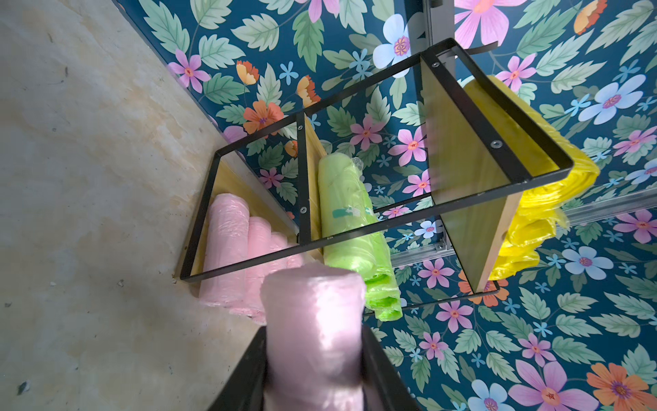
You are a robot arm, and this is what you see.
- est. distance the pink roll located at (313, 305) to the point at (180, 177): 31cm
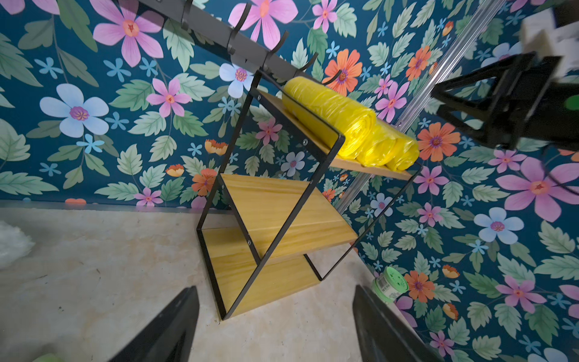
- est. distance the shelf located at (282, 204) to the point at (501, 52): 75cm
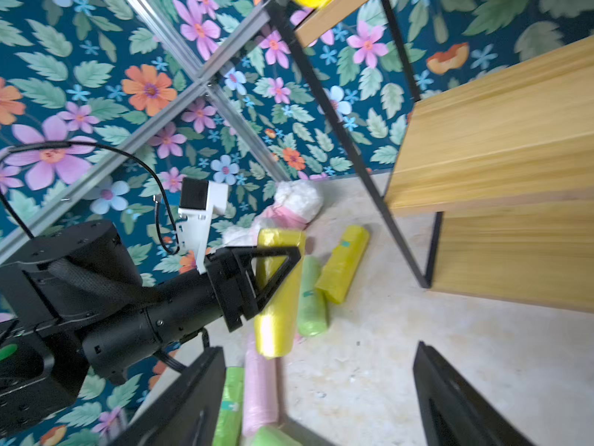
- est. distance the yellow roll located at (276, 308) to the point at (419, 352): 18cm
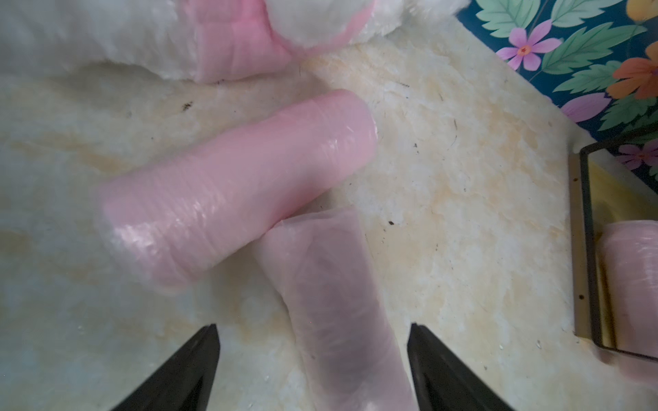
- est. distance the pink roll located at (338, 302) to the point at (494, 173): 23cm
